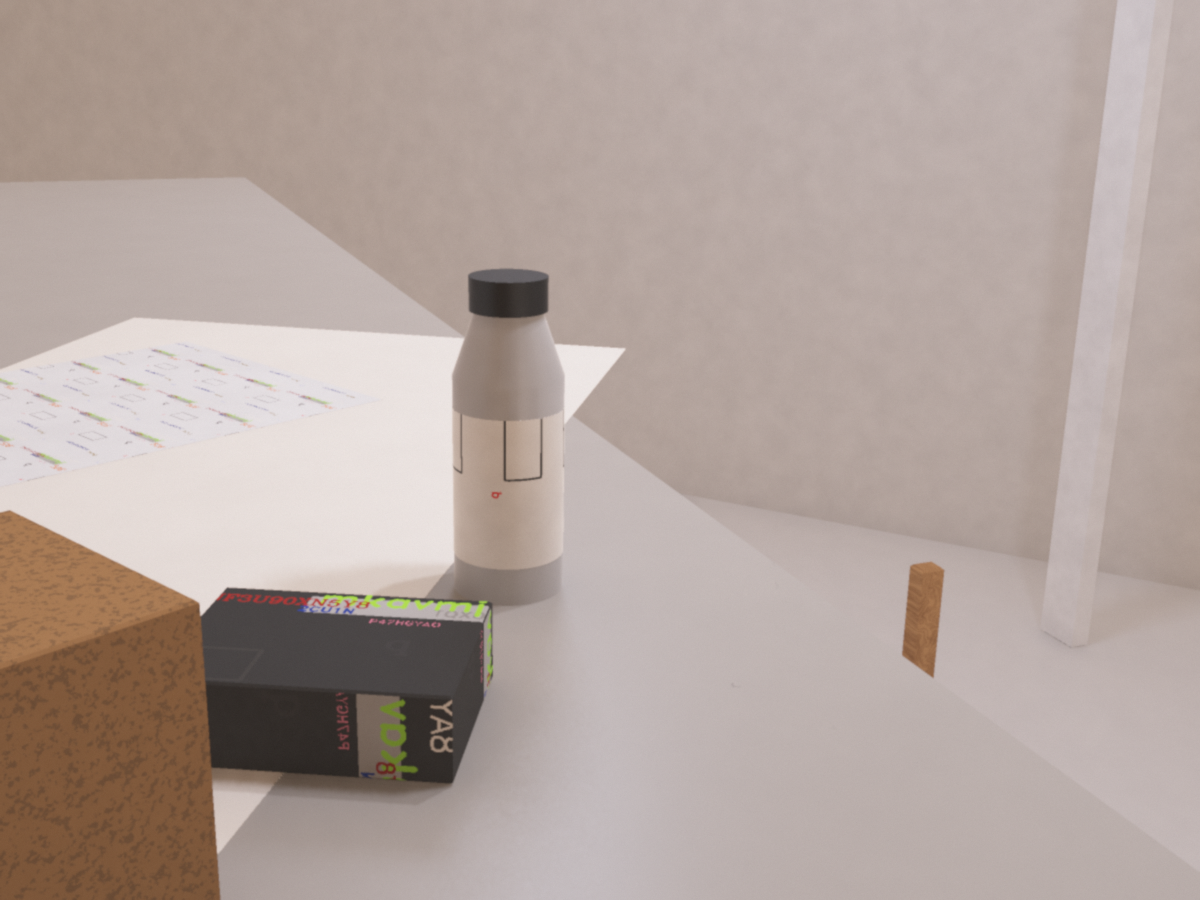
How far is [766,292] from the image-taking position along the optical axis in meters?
3.192

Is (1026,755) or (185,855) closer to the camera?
(185,855)

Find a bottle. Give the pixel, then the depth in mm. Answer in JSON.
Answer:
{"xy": [508, 443], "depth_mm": 515}

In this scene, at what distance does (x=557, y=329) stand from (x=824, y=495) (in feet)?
2.578

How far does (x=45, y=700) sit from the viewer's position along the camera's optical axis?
11.42 inches

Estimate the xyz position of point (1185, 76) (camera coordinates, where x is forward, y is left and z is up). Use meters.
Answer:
(2.672, -1.125, 0.717)

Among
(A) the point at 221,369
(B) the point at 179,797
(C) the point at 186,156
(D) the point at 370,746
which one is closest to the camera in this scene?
(B) the point at 179,797

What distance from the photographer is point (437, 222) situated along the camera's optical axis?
3.571m

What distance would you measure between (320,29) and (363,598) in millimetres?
3386

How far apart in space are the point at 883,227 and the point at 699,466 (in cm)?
73.9

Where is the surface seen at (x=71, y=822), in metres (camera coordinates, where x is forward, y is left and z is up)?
(0.301, 0.114, -0.081)

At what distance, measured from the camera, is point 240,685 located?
0.405 m

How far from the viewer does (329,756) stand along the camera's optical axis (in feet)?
1.342

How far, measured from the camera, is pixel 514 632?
511mm

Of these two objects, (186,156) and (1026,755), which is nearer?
(1026,755)

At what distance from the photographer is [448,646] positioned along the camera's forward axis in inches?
17.01

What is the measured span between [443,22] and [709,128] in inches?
29.69

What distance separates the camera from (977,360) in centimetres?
300.1
